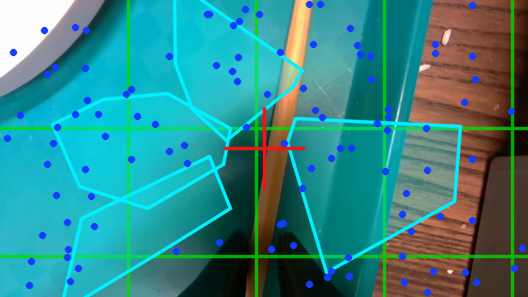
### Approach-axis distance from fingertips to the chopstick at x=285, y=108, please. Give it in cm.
2.4

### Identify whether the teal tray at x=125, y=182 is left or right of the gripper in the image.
left

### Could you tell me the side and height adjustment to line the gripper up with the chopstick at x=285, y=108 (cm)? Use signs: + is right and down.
(0.9, -4.3)

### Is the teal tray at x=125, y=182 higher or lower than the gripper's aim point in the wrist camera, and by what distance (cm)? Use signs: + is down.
-1.6

